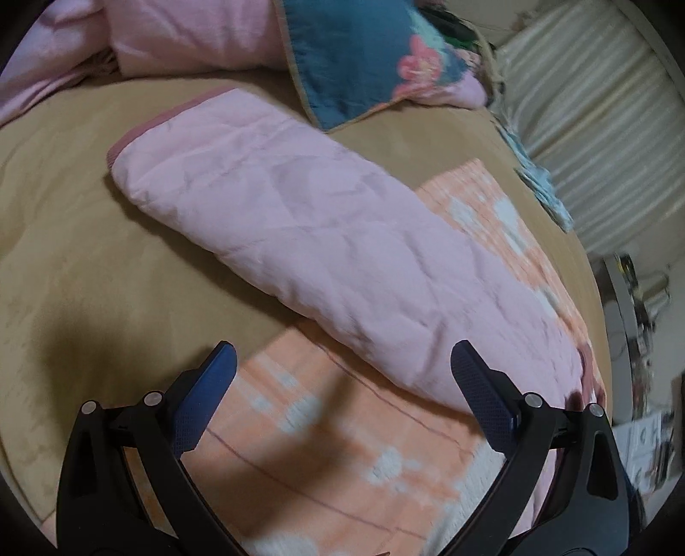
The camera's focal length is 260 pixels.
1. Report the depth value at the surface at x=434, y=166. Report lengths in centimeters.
35
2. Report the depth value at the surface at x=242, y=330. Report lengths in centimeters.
14
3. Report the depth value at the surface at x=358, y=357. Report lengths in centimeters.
16
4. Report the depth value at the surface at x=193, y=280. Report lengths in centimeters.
13
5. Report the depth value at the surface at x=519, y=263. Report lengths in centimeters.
35
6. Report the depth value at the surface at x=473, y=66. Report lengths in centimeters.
118
